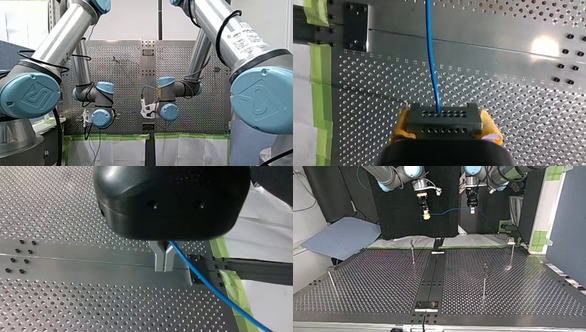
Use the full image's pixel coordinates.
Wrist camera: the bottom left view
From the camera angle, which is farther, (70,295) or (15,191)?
(15,191)

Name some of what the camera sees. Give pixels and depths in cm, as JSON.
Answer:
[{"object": "green tape", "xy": [229, 280], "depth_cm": 57.6}]

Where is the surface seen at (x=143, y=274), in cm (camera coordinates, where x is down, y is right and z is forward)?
(5.0, -1.4, 54.5)

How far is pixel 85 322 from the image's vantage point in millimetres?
448

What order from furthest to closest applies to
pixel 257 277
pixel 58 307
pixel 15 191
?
pixel 15 191 → pixel 257 277 → pixel 58 307

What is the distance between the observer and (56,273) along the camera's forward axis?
508mm

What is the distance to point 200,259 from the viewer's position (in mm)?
606

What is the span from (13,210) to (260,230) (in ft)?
2.633

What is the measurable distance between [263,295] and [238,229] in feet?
0.829

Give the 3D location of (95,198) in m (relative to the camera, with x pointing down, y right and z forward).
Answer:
(-0.193, -0.179, 0.709)

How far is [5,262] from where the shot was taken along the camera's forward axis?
503mm

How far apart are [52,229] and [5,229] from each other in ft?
0.393

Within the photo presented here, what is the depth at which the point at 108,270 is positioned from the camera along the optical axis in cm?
53.6

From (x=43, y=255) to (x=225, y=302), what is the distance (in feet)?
1.551

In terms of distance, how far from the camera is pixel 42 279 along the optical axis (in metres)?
0.491

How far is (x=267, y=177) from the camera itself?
938 millimetres

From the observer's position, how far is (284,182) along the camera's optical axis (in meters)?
0.869

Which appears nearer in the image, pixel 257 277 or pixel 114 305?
pixel 114 305
